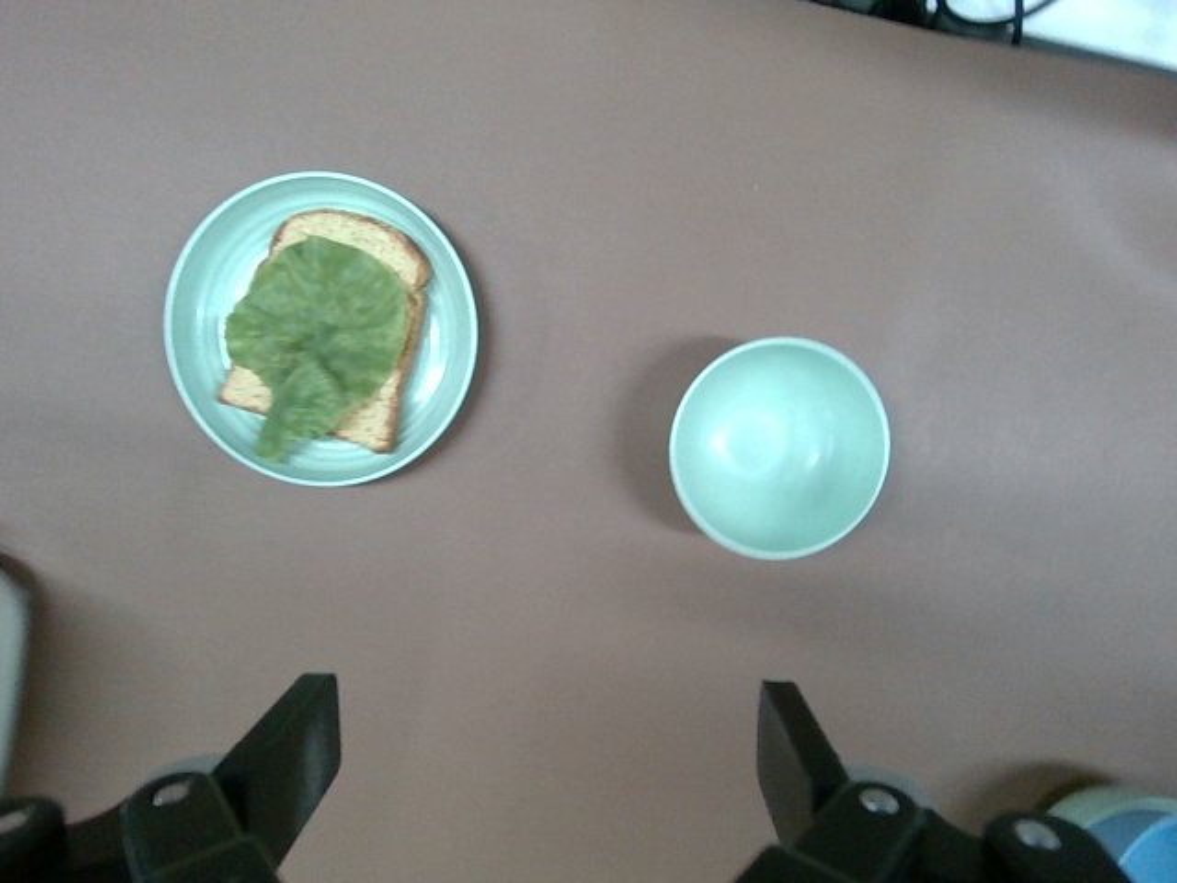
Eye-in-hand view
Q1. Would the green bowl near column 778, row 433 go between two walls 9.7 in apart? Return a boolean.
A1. True

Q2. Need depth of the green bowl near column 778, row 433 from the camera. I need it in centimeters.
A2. Roughly 47.6 cm from the viewpoint.

